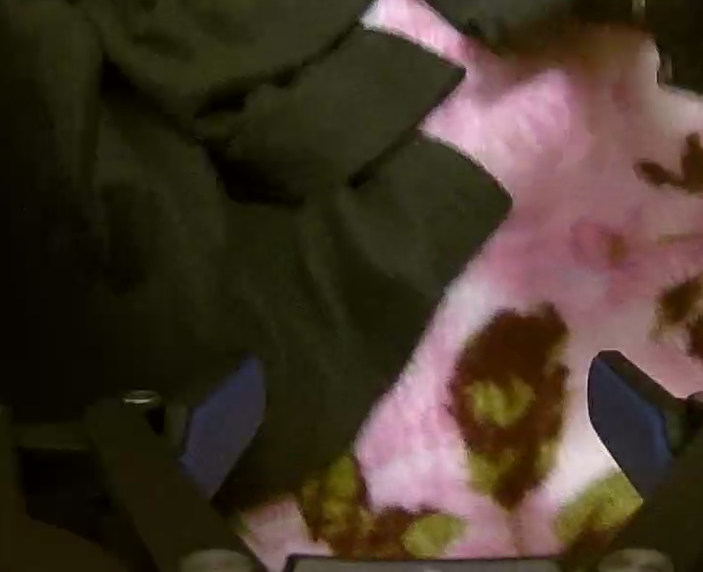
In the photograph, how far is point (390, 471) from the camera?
0.218 m

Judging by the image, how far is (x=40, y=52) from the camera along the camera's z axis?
0.672 feet

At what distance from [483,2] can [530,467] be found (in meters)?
0.169

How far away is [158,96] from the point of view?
21.8 centimetres

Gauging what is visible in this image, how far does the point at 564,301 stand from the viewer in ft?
0.723

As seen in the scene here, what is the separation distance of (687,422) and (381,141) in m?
0.160

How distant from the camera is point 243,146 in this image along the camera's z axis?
0.742 ft

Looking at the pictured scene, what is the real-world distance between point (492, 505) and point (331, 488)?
0.165 ft

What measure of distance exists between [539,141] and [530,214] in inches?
1.09

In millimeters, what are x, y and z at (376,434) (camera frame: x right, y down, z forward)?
(7, 47, 222)

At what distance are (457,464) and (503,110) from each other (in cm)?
12.3

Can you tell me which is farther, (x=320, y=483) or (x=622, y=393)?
(x=320, y=483)

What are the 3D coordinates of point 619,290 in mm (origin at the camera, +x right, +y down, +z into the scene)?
(85, 2, 218)

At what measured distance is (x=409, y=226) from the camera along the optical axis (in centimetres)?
22.9

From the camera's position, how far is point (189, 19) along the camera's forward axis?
0.224 m

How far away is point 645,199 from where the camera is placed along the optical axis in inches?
8.80

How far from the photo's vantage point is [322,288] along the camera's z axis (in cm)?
22.1

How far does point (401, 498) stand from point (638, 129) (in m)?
0.148

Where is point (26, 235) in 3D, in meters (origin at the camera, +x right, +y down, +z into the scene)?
(-0.090, -0.012, 0.182)

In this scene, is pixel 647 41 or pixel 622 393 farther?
pixel 647 41

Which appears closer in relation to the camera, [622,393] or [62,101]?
[622,393]
